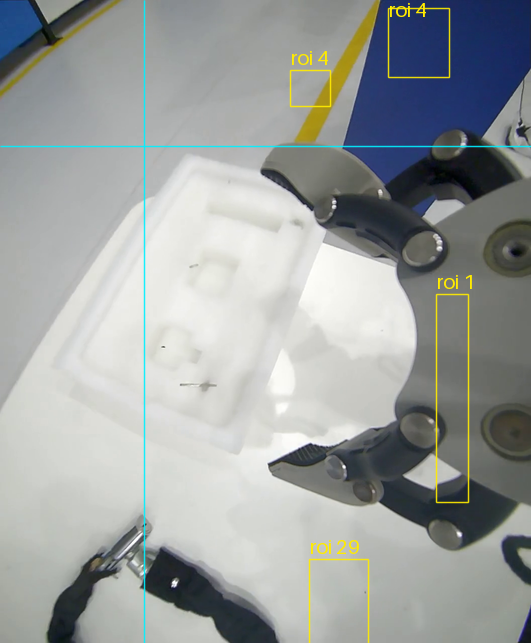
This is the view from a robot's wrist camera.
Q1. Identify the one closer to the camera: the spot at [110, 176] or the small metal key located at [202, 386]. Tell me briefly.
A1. The small metal key located at [202, 386] sits closer.

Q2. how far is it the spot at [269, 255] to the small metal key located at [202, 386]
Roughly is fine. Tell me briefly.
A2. Approximately 6 in.

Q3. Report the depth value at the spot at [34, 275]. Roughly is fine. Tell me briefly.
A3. It's about 44 in away.

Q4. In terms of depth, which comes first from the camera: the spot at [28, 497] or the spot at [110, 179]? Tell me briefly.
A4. That's the spot at [28, 497].

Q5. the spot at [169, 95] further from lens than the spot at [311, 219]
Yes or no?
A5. Yes.

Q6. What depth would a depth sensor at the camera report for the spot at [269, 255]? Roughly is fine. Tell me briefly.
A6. I'd say 10 in.

